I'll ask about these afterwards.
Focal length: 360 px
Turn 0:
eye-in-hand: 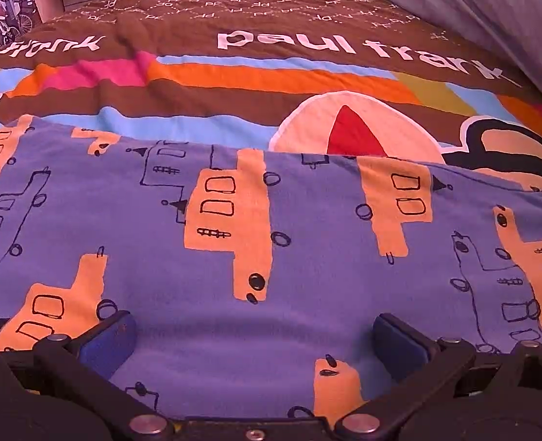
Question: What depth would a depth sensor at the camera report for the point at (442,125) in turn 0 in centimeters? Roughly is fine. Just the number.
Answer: 28

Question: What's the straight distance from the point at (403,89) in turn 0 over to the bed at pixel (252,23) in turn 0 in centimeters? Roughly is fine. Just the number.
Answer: 29

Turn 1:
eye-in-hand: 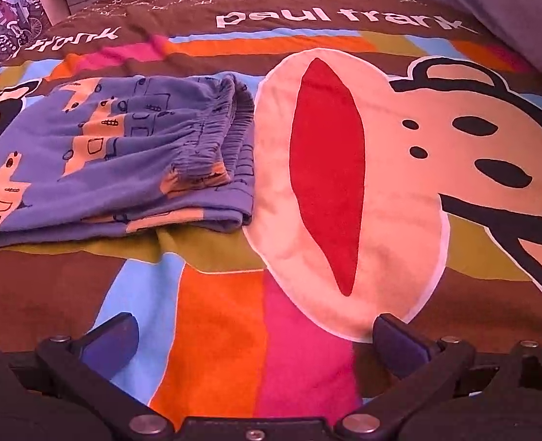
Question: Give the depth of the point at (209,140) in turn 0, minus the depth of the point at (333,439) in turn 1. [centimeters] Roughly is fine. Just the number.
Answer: 19

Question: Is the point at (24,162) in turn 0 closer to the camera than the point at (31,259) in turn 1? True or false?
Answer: false

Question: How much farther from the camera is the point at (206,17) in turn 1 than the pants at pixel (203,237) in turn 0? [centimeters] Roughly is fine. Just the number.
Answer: 36

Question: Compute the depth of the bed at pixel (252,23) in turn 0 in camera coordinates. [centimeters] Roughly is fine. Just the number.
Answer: 50

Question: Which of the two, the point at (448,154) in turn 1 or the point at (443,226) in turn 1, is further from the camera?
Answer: point at (448,154) in turn 1

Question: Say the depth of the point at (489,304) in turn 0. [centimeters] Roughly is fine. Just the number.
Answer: 15

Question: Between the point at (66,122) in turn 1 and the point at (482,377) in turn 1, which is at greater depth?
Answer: point at (66,122) in turn 1

